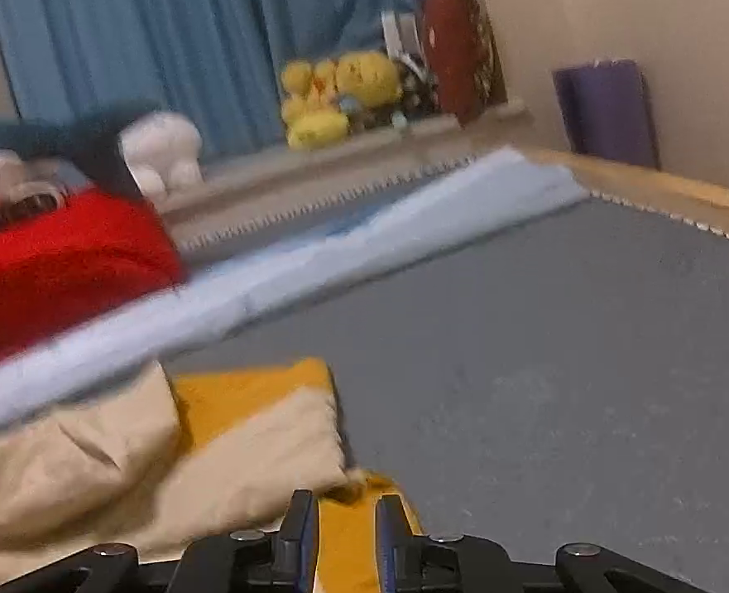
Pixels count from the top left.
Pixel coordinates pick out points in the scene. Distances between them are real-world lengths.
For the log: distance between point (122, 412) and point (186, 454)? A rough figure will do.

about 105 mm

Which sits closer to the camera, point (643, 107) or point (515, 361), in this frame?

point (515, 361)

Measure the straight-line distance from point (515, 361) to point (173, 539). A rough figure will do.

about 386 mm

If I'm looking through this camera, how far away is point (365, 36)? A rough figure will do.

about 2232 mm

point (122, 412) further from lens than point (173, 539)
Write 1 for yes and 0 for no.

1

